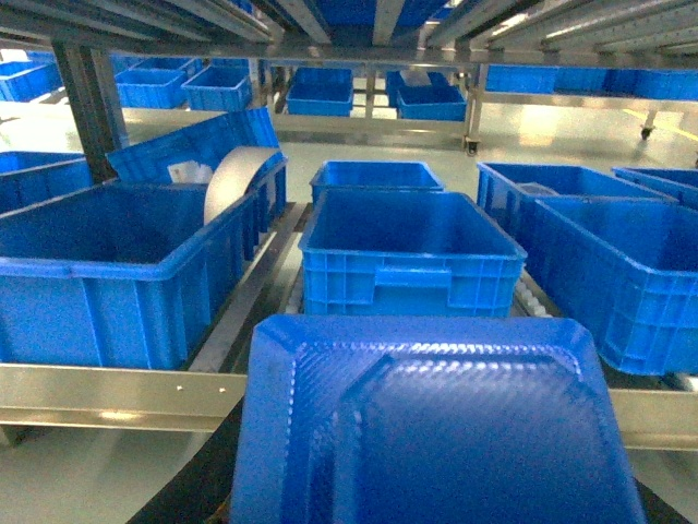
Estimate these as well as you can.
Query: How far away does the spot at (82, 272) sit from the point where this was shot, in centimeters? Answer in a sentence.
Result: From the viewpoint of this photo, the spot at (82, 272) is 51.2 cm away.
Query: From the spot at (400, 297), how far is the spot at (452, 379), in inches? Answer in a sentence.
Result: A straight line from the spot at (400, 297) to the spot at (452, 379) would be 21.1 in long.
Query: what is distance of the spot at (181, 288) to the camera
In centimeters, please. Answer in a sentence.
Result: Looking through the camera, the spot at (181, 288) is about 58.0 cm away.
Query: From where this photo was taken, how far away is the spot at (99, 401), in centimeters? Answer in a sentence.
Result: From the viewpoint of this photo, the spot at (99, 401) is 58.3 cm away.
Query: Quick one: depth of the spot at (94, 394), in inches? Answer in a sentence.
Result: Looking through the camera, the spot at (94, 394) is about 22.8 in away.
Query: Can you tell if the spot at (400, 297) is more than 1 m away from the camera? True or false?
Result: false
